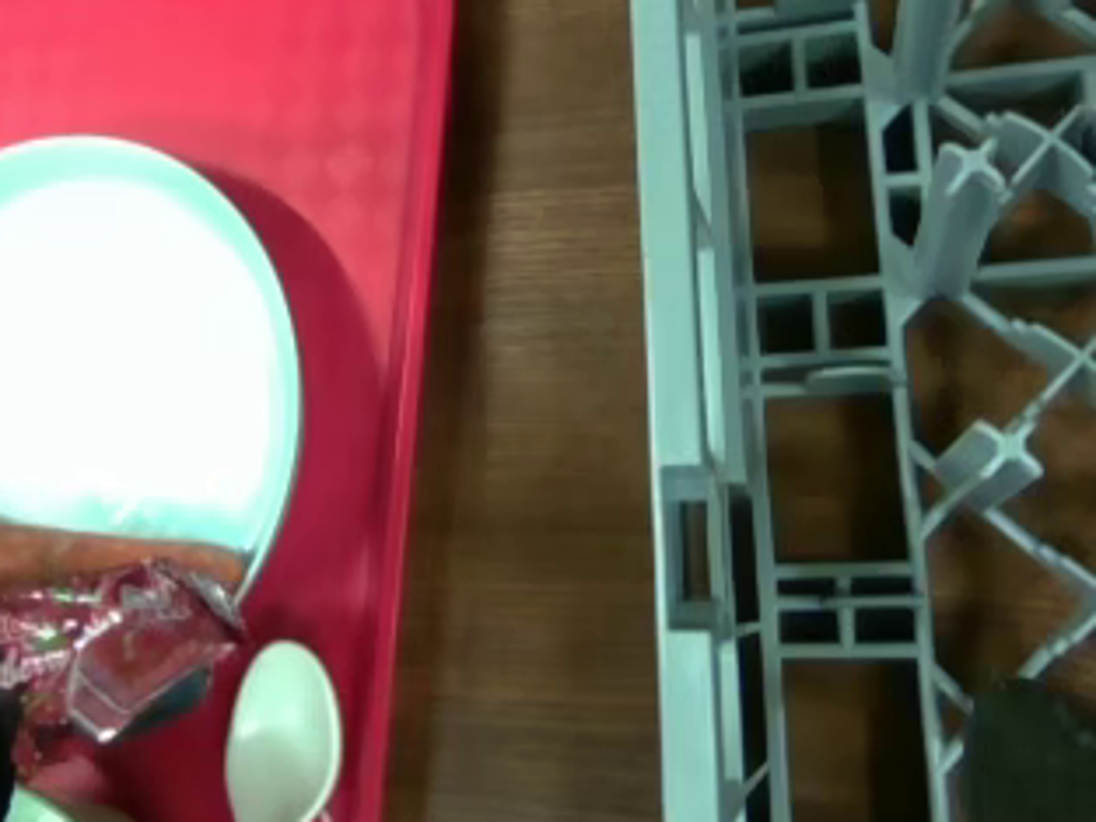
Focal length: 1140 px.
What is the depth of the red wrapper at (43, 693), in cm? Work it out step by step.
True span ≈ 4.7 cm
Edges: (30, 589), (51, 755)
Span in pixels = √((51 − 30)² + (755 − 589)²) = 167 px
Depth = focal length × true span / span in pixels = 1140 × 4.7 / 167 = 32.1 cm
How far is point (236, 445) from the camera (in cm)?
33.9
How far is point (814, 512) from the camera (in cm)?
29.1
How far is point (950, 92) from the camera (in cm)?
29.0
